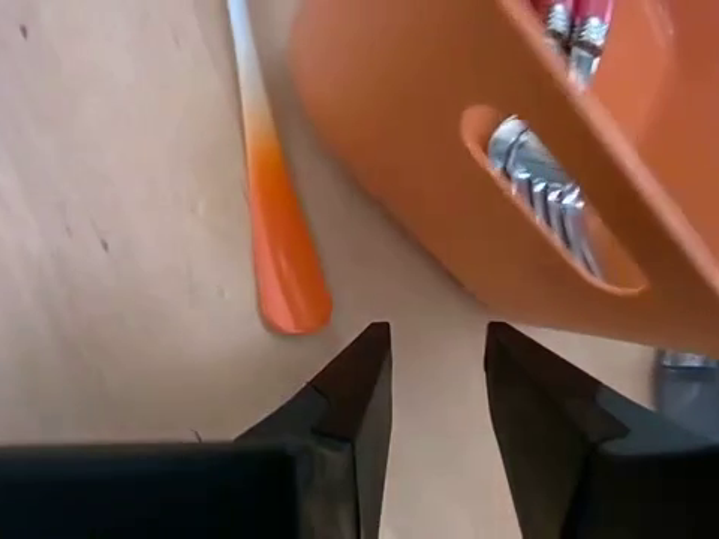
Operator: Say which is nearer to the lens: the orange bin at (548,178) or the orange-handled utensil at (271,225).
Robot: the orange-handled utensil
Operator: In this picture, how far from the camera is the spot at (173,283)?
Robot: 11.3 cm
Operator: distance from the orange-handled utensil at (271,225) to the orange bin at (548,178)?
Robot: 8.5 cm
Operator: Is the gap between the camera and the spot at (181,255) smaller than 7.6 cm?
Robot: no
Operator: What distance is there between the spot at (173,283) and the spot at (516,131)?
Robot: 10.6 cm
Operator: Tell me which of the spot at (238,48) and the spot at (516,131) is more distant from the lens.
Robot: the spot at (516,131)
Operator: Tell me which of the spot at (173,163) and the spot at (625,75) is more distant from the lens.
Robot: the spot at (625,75)
